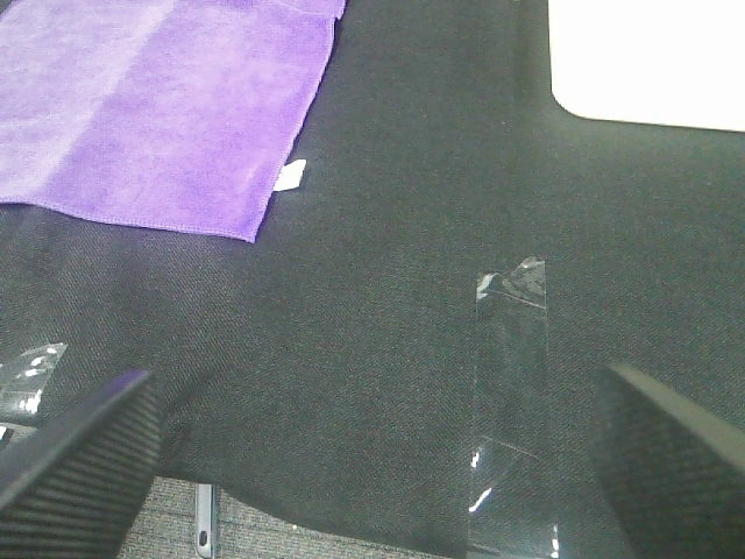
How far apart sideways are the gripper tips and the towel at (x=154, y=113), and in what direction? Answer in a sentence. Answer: The side offset from the fingertips to the towel at (x=154, y=113) works out to 17.2 cm to the left.
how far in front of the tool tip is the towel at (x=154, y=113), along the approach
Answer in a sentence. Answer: Along where the gripper points, the separation between its tips and the towel at (x=154, y=113) is 39.8 cm.
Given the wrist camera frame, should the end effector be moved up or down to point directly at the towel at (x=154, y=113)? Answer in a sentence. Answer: Seen from the hand camera, aiming at the towel at (x=154, y=113) calls for a shift up.
